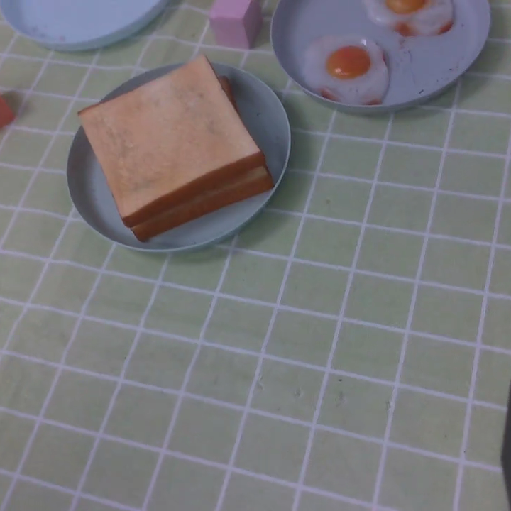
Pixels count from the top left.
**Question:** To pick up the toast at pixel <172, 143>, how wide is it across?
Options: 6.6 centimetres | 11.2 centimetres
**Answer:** 11.2 centimetres

